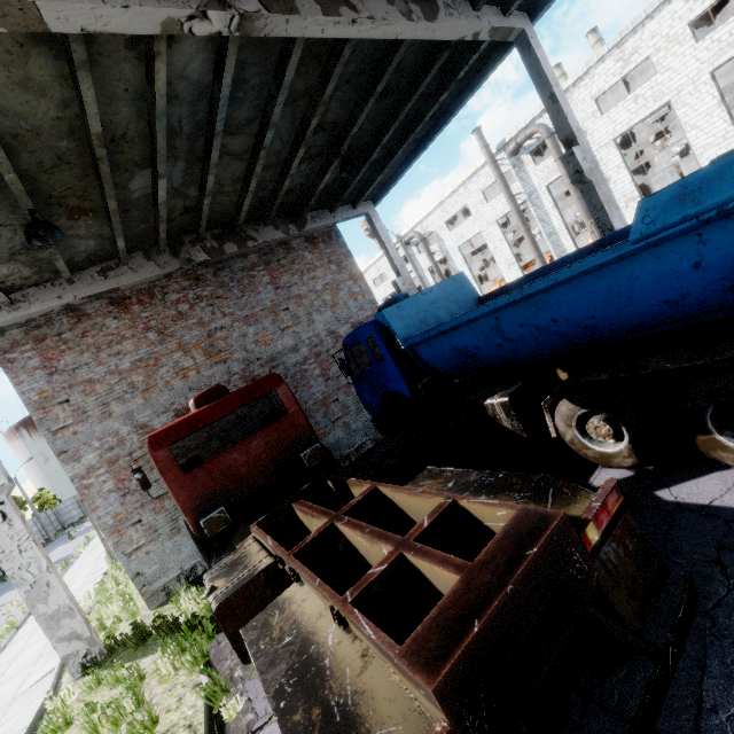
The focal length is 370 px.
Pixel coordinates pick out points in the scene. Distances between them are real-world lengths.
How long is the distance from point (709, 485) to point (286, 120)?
9616 millimetres

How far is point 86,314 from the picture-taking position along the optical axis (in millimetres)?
9656

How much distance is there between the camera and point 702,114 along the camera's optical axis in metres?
18.7

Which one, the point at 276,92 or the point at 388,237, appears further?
the point at 388,237

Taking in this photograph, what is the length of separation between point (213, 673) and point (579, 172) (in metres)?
11.0

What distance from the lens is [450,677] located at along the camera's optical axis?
188 cm

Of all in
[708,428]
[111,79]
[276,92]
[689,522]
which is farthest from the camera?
[276,92]

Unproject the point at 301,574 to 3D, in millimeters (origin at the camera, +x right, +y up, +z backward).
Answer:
(-652, -2047, -3629)

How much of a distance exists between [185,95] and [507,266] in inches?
1129

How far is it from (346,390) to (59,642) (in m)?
9.16

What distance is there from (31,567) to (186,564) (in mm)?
3161

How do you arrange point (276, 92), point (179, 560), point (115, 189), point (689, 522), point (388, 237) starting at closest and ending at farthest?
point (689, 522)
point (276, 92)
point (115, 189)
point (179, 560)
point (388, 237)

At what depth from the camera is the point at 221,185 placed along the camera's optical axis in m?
9.19

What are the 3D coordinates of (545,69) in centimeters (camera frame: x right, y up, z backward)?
(383, 639, -788)

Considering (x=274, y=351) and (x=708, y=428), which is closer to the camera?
(x=708, y=428)

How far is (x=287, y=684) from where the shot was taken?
8.67 ft

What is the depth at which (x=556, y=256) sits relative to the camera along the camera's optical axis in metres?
27.2

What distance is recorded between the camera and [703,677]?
2697 mm

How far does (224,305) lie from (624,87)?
32895 mm

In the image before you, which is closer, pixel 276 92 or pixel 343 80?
pixel 276 92

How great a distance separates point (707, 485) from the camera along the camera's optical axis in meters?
4.25

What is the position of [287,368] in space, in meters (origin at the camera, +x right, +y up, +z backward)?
(-2.59, -0.06, -11.95)

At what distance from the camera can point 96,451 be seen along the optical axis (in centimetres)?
920
